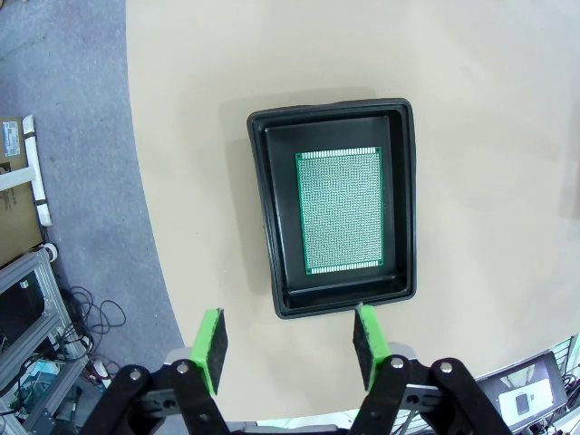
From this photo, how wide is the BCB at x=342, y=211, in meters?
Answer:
Roughly 0.078 meters.
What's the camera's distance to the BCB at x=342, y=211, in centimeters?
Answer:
Roughly 30.3 centimeters.
